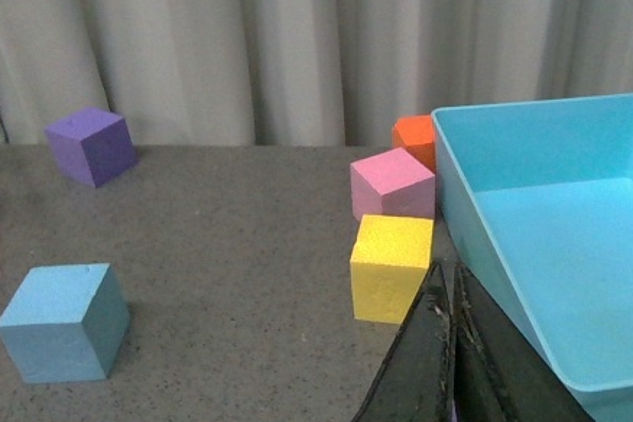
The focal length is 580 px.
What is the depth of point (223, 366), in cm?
42.3
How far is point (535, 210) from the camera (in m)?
0.585
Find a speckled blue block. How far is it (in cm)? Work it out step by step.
Location: (61, 325)
Opposite edges: (60, 265), (65, 381)
Span in the image = sqrt((65 - 60)^2 + (381 - 265)^2) = 116 px
Real span: about 8.2 cm
Depth = focal length * real span / span in the image = 580 * 8.2 / 116 = 41.0 cm
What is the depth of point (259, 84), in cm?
69.8
